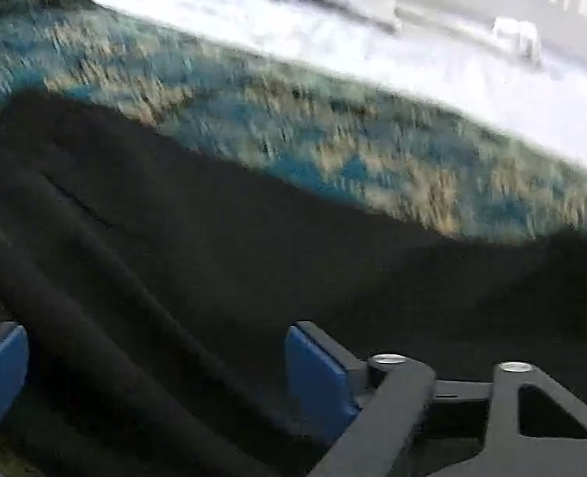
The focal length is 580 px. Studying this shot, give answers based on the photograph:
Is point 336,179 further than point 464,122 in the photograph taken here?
No

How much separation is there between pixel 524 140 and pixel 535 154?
0.223 feet

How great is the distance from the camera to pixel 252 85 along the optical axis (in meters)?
0.500

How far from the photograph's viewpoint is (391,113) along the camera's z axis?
532mm

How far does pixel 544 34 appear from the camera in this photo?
149.7cm

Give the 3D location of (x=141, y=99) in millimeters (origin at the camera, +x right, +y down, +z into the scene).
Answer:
(-111, -103, 413)

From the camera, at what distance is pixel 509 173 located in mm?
504

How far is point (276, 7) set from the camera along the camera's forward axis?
873 mm

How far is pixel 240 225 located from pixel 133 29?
15.26 inches

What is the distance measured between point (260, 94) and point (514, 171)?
24.5 centimetres

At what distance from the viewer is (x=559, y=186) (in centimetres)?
52.2

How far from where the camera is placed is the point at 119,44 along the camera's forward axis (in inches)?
20.41

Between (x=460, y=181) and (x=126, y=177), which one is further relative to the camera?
(x=460, y=181)

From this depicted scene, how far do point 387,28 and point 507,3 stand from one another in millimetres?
741

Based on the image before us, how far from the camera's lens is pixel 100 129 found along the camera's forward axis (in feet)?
0.928

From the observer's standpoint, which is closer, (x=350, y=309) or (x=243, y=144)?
(x=350, y=309)

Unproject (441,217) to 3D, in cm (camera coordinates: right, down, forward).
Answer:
(10.1, -1.3, 38.7)

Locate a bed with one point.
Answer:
(514,89)
